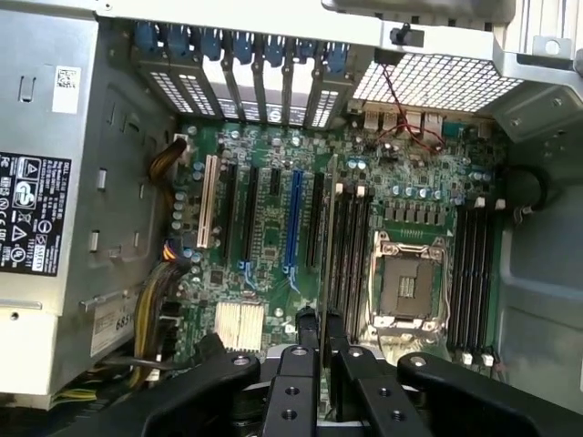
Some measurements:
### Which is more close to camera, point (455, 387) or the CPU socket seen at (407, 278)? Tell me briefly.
Point (455, 387).

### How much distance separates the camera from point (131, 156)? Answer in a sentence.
It's 25.9 cm away.

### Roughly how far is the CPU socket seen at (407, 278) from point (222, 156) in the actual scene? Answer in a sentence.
That's roughly 21.3 cm.

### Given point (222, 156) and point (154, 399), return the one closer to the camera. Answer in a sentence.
Point (154, 399) is nearer the lens.

